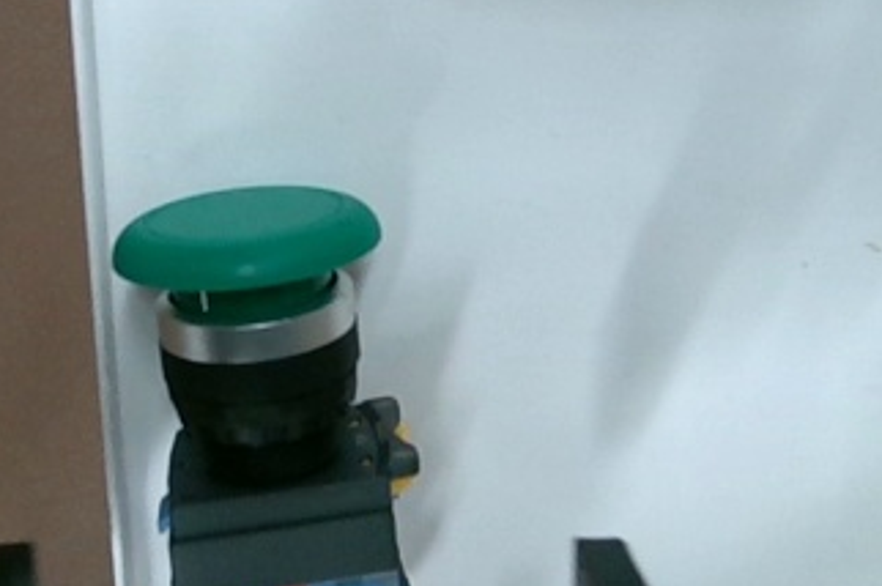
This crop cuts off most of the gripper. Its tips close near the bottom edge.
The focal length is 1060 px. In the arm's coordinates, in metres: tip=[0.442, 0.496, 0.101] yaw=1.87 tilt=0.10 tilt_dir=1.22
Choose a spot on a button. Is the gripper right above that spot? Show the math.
Button: at (272, 455)
Going straight down, the gripper lands at: (301, 520)
Error right in the image ~ -0.005 m
Error up in the image ~ 0.009 m
Image right, in the arm's axes = (cos(yaw), sin(yaw)) = (cos(1.87), sin(1.87)) = (-0.295, 0.956)
Image up, in the arm's axes = (-sin(yaw), cos(yaw)) = (-0.956, -0.295)
Move = error right * image right + error up * image up = -0.005 * (-0.295, 0.956) + 0.009 * (-0.956, -0.295) = (-0.007, -0.007) m
Target = tip + move = (0.442, 0.496) + (-0.007, -0.007) = (0.435, 0.489) m
Distance to move = sqrt((-0.007)**2 + (-0.007)**2) = 0.010 m
Lined up (within 0.02 m)? 0.010 < 0.02, so yes
